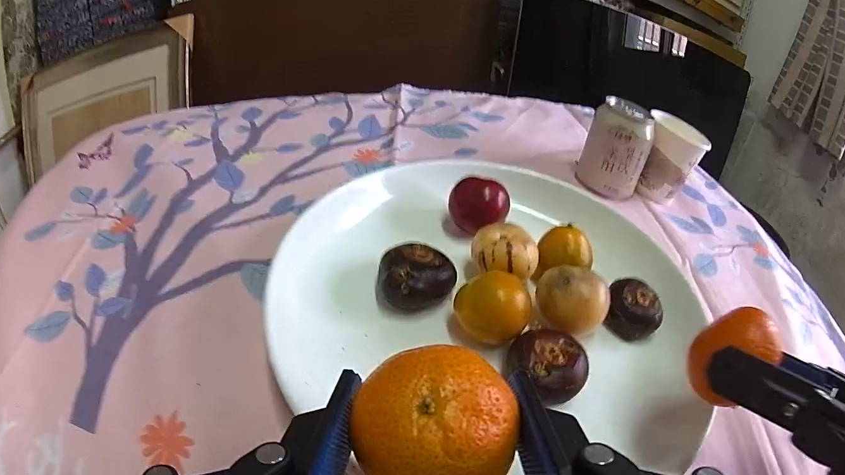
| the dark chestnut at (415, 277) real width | 43 mm. |
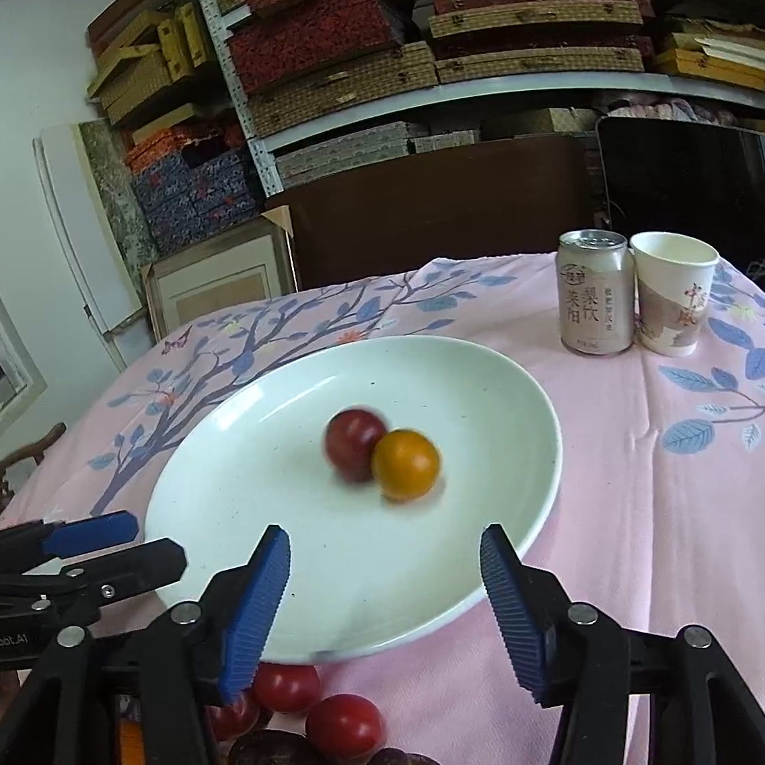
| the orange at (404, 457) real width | 36 mm. |
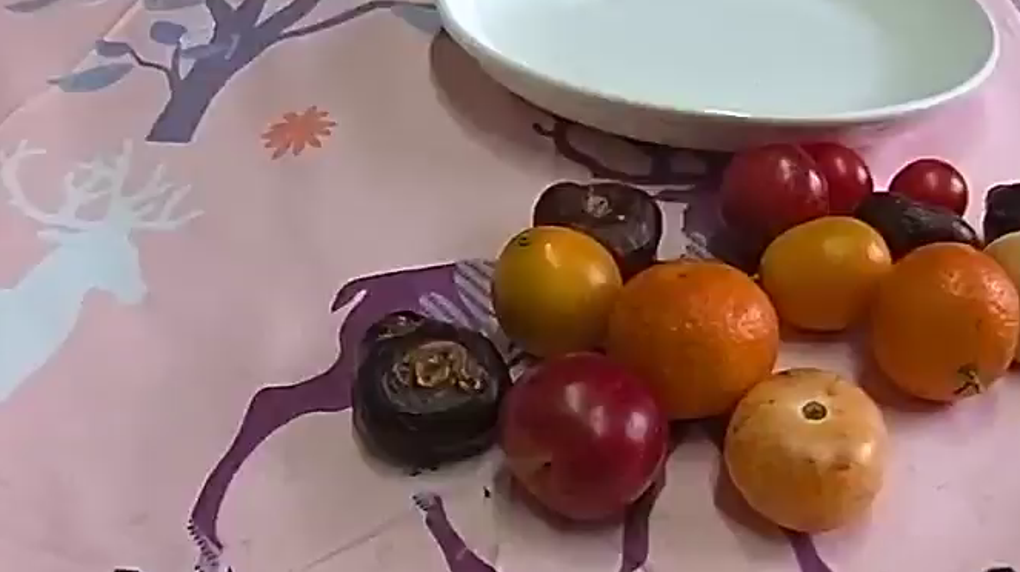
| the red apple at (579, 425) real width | 38 mm. |
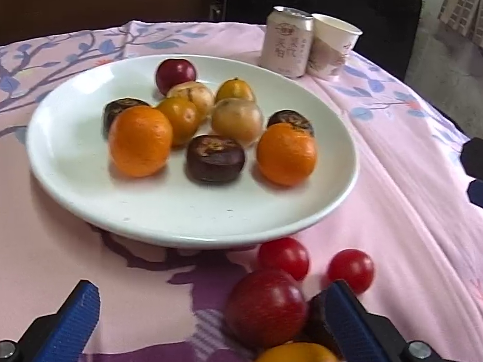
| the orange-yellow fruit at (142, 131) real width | 40 mm. |
